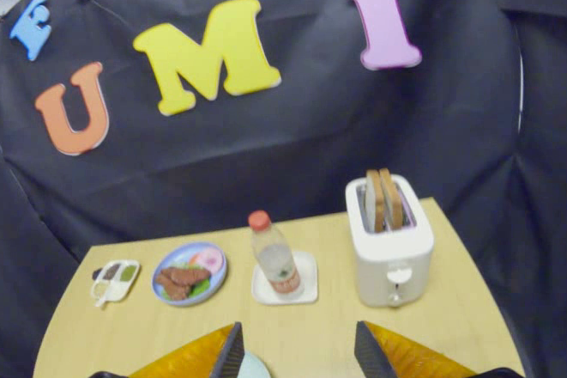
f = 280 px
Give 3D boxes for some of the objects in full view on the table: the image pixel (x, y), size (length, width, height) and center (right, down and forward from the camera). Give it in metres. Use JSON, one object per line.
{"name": "white toaster", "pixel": [392, 265], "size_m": [0.140, 0.121, 0.171], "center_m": [0.179, 0.137, 0.434]}
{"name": "plate of food", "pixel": [192, 272], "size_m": [0.198, 0.183, 0.035], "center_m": [-0.226, 0.217, 0.600]}

